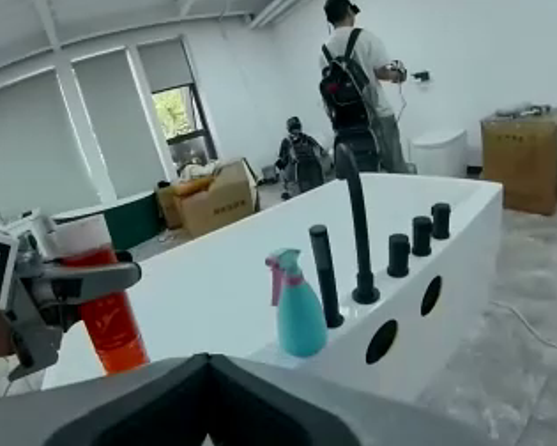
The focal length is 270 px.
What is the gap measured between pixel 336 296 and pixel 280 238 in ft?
1.48

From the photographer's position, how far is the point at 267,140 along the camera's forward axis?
13.335ft

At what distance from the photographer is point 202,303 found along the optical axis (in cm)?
59.9

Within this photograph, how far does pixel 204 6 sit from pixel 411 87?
274.8 cm

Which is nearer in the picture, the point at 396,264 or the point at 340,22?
the point at 396,264

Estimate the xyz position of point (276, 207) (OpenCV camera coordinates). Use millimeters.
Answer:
(-6, -65, 1174)

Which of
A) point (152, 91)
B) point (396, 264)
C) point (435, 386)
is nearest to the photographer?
point (396, 264)

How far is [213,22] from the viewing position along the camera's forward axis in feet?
10.90

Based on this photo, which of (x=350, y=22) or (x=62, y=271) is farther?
(x=350, y=22)

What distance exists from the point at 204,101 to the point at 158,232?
6.357 ft

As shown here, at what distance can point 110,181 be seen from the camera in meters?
3.02

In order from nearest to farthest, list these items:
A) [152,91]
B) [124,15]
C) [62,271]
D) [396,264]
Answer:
[62,271] → [396,264] → [124,15] → [152,91]

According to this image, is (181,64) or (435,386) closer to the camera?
(435,386)

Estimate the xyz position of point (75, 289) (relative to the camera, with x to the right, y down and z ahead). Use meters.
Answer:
(-0.193, 0.065, 0.206)

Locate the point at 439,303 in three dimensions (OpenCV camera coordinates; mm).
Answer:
(416, 196, 653)

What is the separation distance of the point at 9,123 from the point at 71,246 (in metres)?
3.80

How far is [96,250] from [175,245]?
2.42m

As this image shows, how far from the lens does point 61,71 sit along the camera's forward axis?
7.831ft

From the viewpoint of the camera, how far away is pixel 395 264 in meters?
0.54

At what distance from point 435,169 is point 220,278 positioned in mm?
2236

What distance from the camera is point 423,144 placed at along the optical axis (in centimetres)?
221.0

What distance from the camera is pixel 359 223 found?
1.538 ft

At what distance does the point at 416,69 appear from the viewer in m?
2.61
